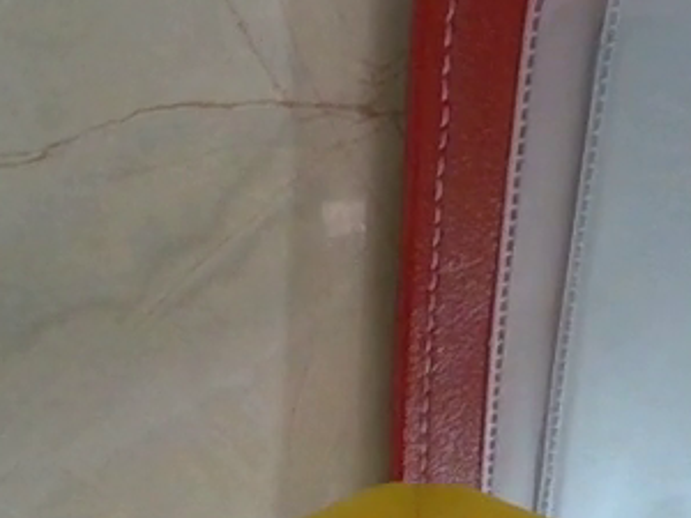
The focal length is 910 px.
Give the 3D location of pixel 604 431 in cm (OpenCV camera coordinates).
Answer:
(3.7, 2.5, 12.9)

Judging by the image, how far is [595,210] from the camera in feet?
0.37

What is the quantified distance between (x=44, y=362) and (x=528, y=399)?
6.2 centimetres

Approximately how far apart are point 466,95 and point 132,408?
0.178 ft

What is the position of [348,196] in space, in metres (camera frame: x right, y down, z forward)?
(0.001, -0.007, 0.107)

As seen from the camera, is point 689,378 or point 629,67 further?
point 689,378

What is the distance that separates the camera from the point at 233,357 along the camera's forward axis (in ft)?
0.37

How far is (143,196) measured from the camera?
0.10 m

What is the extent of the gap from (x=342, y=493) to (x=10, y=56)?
0.235ft

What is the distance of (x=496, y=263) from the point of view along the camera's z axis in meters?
0.11

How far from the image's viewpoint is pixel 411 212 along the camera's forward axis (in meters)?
0.11

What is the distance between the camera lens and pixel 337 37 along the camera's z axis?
0.323 ft

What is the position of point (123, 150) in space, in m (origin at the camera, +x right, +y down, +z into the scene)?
(-0.023, -0.012, 0.097)

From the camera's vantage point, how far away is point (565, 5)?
0.10m

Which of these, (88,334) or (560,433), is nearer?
(88,334)

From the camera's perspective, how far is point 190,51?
0.10 metres

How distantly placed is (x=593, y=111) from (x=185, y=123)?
4.8cm

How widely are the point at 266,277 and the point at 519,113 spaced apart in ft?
0.12

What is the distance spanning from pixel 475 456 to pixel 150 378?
0.148 feet

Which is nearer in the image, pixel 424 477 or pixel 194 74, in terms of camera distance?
pixel 194 74

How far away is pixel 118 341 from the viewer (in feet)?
0.35
